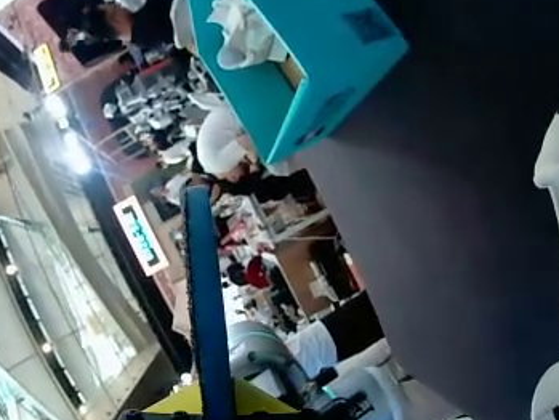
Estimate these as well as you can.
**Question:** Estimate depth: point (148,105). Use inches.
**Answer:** About 172.1 inches.

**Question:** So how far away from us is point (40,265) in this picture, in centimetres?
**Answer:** About 530.0 centimetres.

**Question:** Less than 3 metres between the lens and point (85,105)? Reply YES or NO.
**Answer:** NO.

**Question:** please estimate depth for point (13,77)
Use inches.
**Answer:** About 175.8 inches.

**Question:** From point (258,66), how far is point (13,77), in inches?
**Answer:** About 254.8 inches.

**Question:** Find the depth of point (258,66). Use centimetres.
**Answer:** About 67.6 centimetres.

